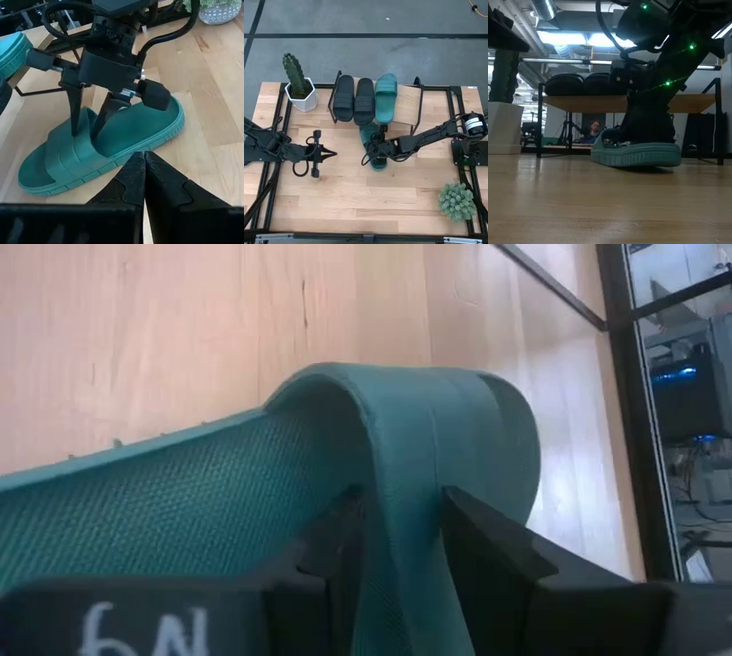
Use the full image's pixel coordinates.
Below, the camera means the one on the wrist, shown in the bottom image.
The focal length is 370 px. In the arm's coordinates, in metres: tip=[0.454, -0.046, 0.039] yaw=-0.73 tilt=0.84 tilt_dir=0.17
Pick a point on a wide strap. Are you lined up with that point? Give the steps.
Wide strap: pixel (440, 439)
Going straight down, the gripper lands at: (403, 510)
Offset right in the image ≈ 0.005 m
Offset up in the image ≈ 0.020 m
Image right, in the arm's axes = (cos(yaw), sin(yaw)) = (cos(-0.73), sin(-0.73)) = (0.745, -0.667)
Image up, in the arm's axes = (-sin(yaw), cos(yaw)) = (0.667, 0.745)
Move = offset right * image right + offset up * image up = 0.005 * (0.745, -0.667) + 0.020 * (0.667, 0.745) = (0.017, 0.012) m
Target = tip + move = (0.454, -0.046) + (0.017, 0.012) = (0.471, -0.034) m
Length of the move = sqrt(0.017^2 + 0.012^2) = 0.021 m
Lined up (within 0.02 m)? 0.021 >= 0.02, so no
